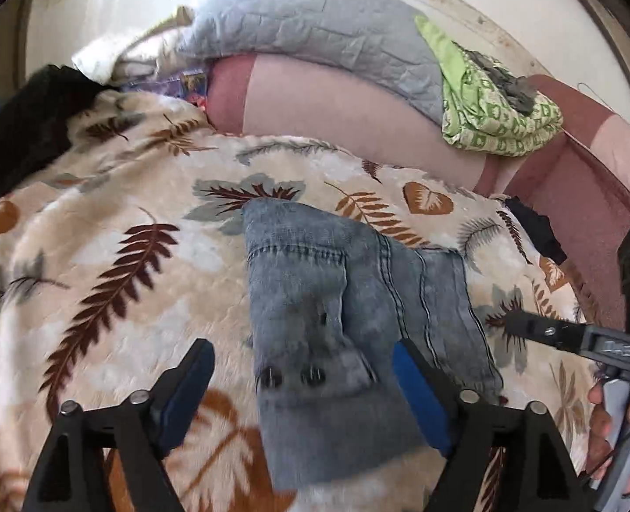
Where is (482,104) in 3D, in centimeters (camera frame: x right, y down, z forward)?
(35.7, -32.6, 42.4)

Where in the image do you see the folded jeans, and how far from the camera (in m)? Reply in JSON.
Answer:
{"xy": [347, 303], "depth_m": 0.188}

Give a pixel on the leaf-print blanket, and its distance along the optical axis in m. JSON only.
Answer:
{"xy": [97, 276], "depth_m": 0.186}

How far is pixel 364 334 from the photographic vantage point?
17.1cm

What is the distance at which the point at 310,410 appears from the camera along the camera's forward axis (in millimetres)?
126

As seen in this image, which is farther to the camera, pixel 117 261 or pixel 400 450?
pixel 117 261

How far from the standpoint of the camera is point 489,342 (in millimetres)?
266

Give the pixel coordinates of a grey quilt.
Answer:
[316,26]

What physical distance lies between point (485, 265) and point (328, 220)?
0.306m

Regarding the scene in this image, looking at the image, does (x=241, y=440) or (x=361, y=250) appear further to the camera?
(x=361, y=250)

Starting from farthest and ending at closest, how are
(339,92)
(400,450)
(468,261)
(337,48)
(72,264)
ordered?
(339,92), (337,48), (468,261), (72,264), (400,450)

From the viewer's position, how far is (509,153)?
54.4 cm

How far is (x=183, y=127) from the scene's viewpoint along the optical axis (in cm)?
42.8

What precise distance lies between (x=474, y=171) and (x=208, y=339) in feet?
2.383

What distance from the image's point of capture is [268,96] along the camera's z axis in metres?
0.486

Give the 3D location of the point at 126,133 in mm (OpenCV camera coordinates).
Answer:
(-341, -234, 368)

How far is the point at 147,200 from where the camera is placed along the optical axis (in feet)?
0.903

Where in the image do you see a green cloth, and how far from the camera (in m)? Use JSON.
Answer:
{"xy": [496, 110], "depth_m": 0.422}

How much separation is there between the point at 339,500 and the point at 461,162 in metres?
0.714

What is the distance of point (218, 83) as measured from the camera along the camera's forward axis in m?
0.471
